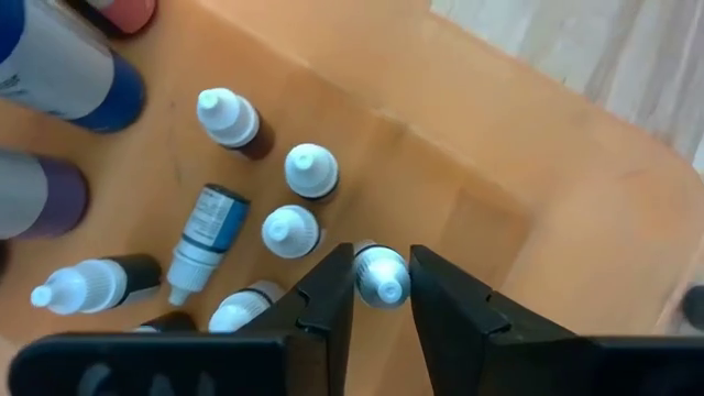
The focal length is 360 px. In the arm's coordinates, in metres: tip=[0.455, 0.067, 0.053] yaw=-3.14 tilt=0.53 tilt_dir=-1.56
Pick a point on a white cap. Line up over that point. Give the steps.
White cap: at (289, 227)
Going straight down, the gripper lands at: (387, 263)
Gap right in the picture ≈ -0.029 m
Gap up in the picture ≈ 0.010 m
Picture right, in the arm's axes = (cos(yaw), sin(yaw)) = (cos(-3.14), sin(-3.14)) = (-1.000, -0.002)
Picture up, in the arm's axes = (-sin(yaw), cos(yaw)) = (0.002, -1.000)
Move = gap right * picture right + gap up * picture up = -0.029 * (-1.000, -0.002) + 0.010 * (0.002, -1.000) = (0.029, -0.010) m
Target = tip + move = (0.455, 0.067) + (0.029, -0.010) = (0.484, 0.057) m
Length of the move = sqrt(0.029^2 + (-0.010)^2) = 0.031 m
Already lined up (within 0.02 m)? 0.031 >= 0.02, so no
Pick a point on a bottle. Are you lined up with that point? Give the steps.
Bottle: at (89, 287)
Going straight down, the gripper lands at: (387, 263)
Gap right in the picture ≈ -0.094 m
Gap up in the picture ≈ -0.008 m
Picture right, in the arm's axes = (cos(yaw), sin(yaw)) = (cos(-3.14), sin(-3.14)) = (-1.000, -0.002)
Picture up, in the arm's axes = (-sin(yaw), cos(yaw)) = (0.002, -1.000)
Move = gap right * picture right + gap up * picture up = -0.094 * (-1.000, -0.002) + (-0.008) * (0.002, -1.000) = (0.094, 0.008) m
Target = tip + move = (0.455, 0.067) + (0.094, 0.008) = (0.549, 0.075) m
Length of the move = sqrt(0.094^2 + 0.008^2) = 0.094 m
Lined up (within 0.02 m)? 0.094 >= 0.02, so no
